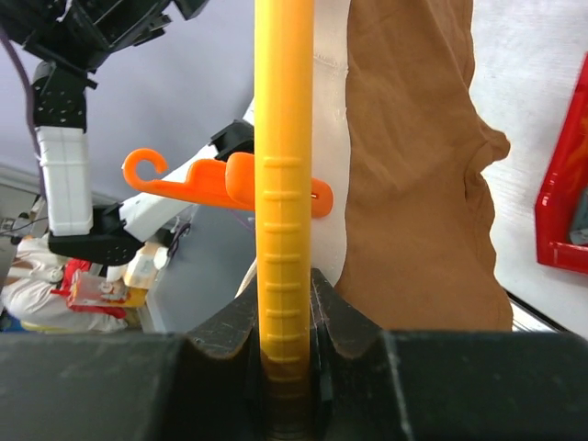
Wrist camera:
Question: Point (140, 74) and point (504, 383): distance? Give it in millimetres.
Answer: 838

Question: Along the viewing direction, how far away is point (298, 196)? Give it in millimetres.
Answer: 67

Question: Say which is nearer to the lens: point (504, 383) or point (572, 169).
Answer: point (504, 383)

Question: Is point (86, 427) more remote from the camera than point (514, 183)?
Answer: Nope

